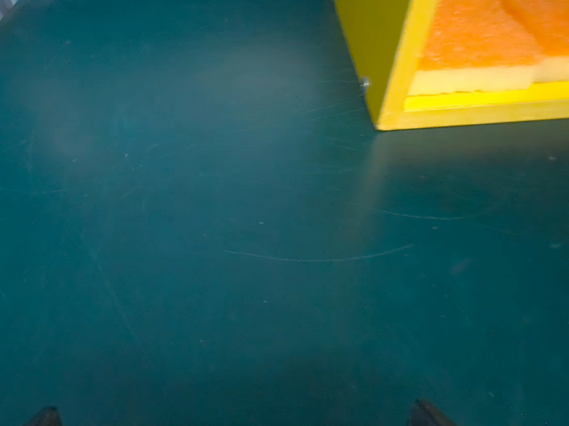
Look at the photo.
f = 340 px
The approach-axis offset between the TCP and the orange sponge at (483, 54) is 13 cm.
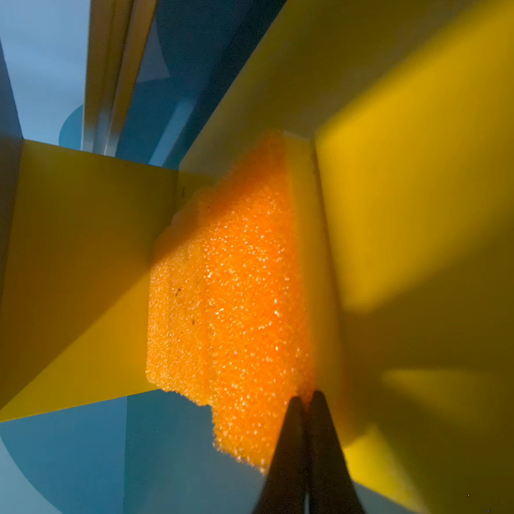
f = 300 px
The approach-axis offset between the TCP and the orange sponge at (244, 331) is 3 cm.
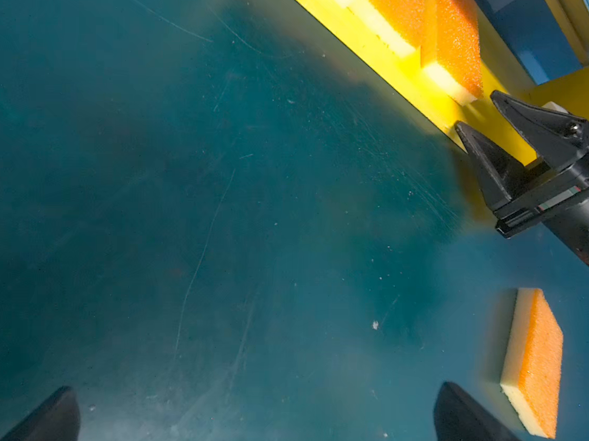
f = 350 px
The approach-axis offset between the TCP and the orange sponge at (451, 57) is 25 cm.
